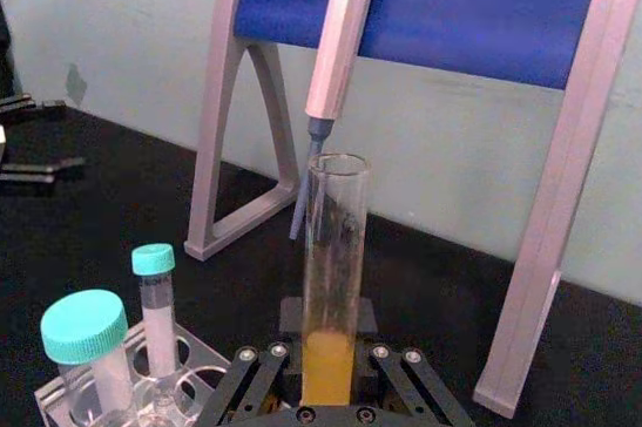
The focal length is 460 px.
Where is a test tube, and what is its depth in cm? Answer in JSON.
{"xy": [337, 197], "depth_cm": 11.7}
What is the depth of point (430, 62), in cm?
30.0
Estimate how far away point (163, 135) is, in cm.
71.4
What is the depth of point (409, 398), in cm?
11.8
